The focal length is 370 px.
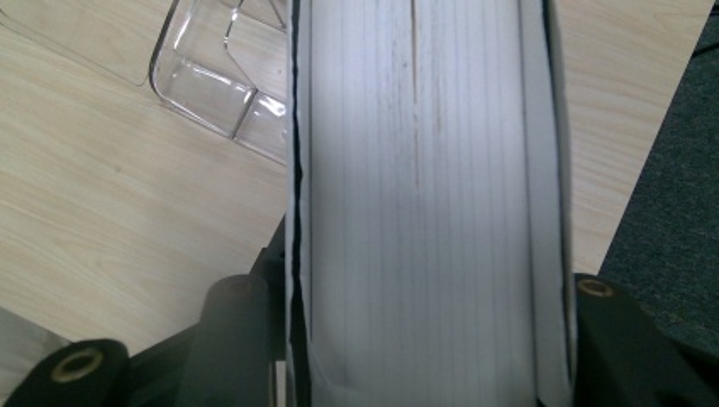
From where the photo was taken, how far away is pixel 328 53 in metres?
0.067

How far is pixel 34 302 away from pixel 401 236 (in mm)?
392

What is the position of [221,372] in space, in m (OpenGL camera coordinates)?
(-0.021, -0.025, -0.055)

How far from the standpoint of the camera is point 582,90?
28.9 centimetres

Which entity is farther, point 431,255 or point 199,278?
point 199,278

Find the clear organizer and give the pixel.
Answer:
[224, 83]

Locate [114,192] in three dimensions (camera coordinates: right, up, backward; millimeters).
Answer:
(-210, 9, -314)

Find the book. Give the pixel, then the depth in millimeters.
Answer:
(424,195), 65 millimeters

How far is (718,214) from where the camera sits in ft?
2.976

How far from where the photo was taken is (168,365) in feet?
0.211

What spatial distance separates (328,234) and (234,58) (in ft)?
0.954

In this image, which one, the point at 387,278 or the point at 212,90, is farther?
the point at 212,90

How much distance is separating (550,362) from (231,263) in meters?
0.282

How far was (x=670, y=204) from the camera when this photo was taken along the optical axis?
0.916 meters

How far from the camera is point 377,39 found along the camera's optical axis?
66 millimetres

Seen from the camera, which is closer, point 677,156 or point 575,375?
point 575,375

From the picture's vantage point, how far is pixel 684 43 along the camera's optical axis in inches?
11.26

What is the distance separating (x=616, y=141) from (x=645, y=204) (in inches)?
32.33

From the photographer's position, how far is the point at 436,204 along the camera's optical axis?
0.065 m
